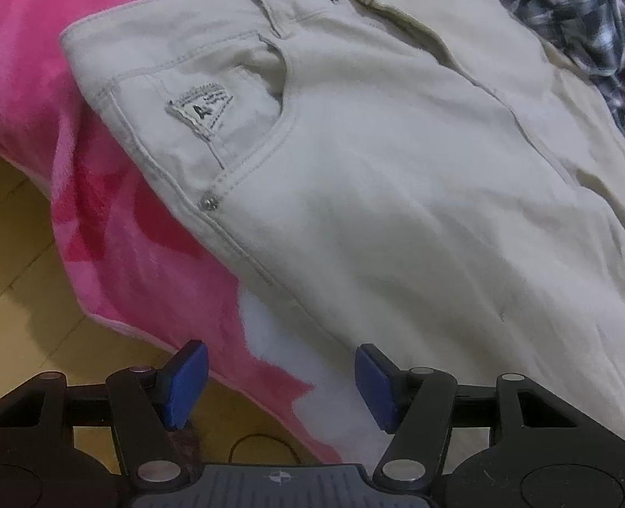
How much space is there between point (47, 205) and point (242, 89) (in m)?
0.572

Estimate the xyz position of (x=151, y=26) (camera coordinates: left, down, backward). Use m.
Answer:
(0.075, -0.109, -0.167)

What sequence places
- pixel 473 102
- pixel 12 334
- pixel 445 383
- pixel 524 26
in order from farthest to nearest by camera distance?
pixel 12 334 > pixel 524 26 > pixel 473 102 > pixel 445 383

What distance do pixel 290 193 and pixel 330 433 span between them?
128 mm

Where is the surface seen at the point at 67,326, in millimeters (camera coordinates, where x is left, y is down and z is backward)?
(375, 113, -557)

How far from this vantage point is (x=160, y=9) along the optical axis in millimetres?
169

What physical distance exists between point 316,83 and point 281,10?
0.047 m

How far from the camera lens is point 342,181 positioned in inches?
7.80

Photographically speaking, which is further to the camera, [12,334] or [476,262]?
[12,334]

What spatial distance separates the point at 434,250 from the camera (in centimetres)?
20.5

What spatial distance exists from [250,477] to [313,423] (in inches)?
6.26

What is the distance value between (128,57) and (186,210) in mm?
78

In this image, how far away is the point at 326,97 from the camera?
21.1cm

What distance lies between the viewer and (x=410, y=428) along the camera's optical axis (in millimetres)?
77

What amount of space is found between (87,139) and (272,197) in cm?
10.0

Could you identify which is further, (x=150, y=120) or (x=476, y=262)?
(x=476, y=262)

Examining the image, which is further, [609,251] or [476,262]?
[609,251]

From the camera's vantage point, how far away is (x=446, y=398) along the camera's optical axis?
89 millimetres

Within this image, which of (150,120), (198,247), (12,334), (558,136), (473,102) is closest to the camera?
(150,120)

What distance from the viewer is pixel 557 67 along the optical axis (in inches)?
14.90

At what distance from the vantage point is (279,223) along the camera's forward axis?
17.9 cm

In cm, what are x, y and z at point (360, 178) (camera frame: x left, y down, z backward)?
(-2.3, -3.7, -20.2)

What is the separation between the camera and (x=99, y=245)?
0.693 feet
